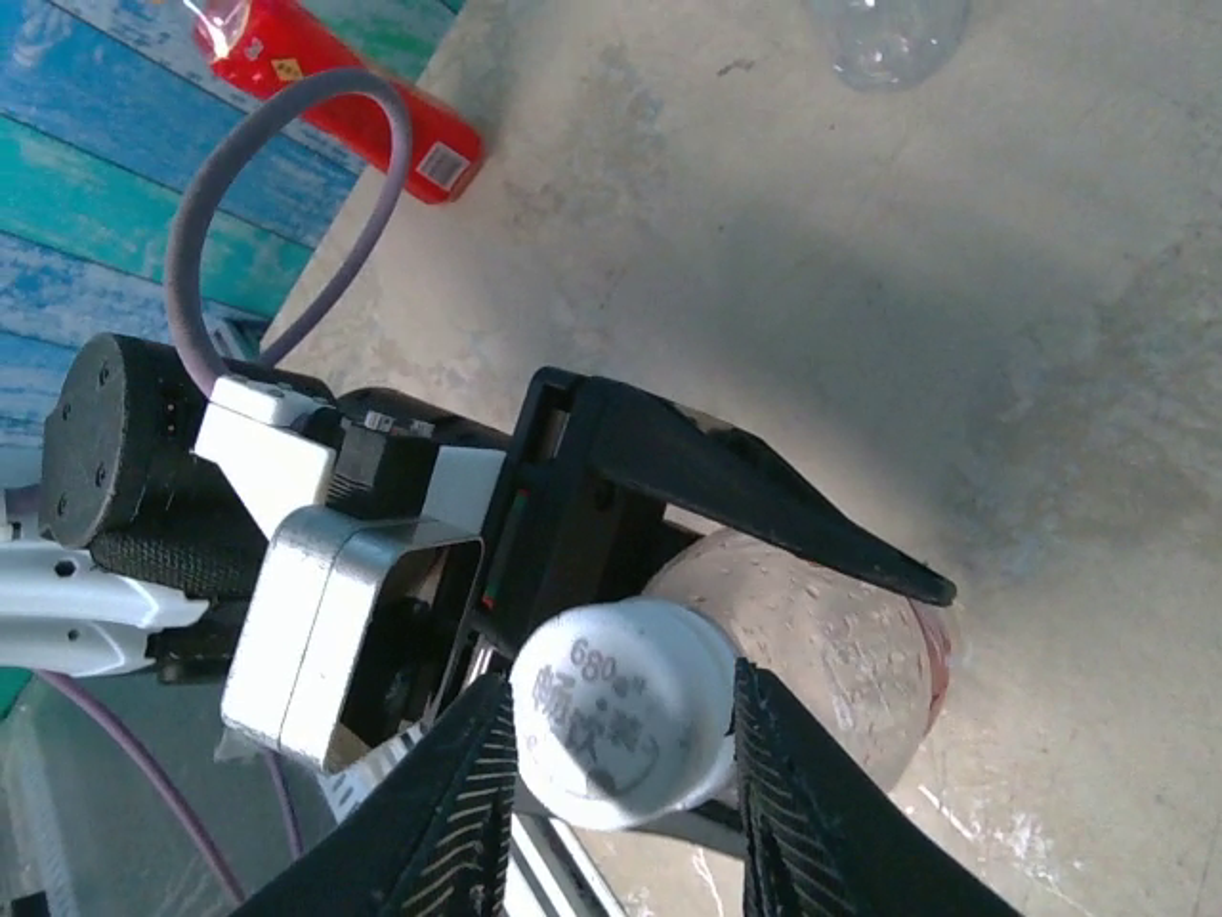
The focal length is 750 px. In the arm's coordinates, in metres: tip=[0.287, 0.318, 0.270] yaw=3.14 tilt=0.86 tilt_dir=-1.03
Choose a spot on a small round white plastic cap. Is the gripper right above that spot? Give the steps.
Small round white plastic cap: at (625, 682)
Where the gripper would land: (625, 708)
Gap right in the picture ≈ 0.000 m
Gap up in the picture ≈ 0.003 m
Picture right, in the arm's axes = (cos(yaw), sin(yaw)) = (cos(3.14), sin(3.14)) = (-1.000, 0.002)
Picture up, in the arm's axes = (-sin(yaw), cos(yaw)) = (-0.002, -1.000)
Move = gap right × picture right + gap up × picture up = 0.000 × (-1.000, 0.002) + 0.003 × (-0.002, -1.000) = (0.000, -0.003) m
Goal = tip + move = (0.287, 0.318) + (0.000, -0.003) = (0.287, 0.315) m
Length of the move = √(0.000² + (-0.003)²) = 0.003 m
Lined up (within 0.02 m)? 0.003 < 0.02, so yes
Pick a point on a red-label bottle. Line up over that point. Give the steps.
Red-label bottle: at (260, 46)
Where the gripper would land: (625, 708)
Gap right in the picture ≈ -0.278 m
Gap up in the picture ≈ 0.308 m
Picture right, in the arm's axes = (cos(yaw), sin(yaw)) = (cos(3.14), sin(3.14)) = (-1.000, 0.002)
Picture up, in the arm's axes = (-sin(yaw), cos(yaw)) = (-0.002, -1.000)
Move = gap right × picture right + gap up × picture up = -0.278 × (-1.000, 0.002) + 0.308 × (-0.002, -1.000) = (0.277, -0.309) m
Goal = tip + move = (0.287, 0.318) + (0.277, -0.309) = (0.564, 0.009) m
Length of the move = √(0.277² + (-0.309)²) = 0.415 m
Already lined up (within 0.02 m)? 0.415 ≥ 0.02, so no
